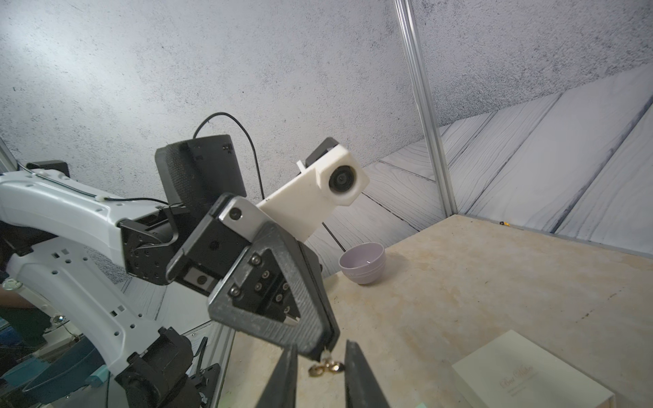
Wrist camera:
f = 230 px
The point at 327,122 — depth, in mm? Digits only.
640
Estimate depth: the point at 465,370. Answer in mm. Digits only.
263
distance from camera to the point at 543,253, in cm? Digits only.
41.9
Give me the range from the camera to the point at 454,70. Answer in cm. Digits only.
59.8
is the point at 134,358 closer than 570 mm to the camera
Yes
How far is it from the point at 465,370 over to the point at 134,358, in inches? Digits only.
16.8
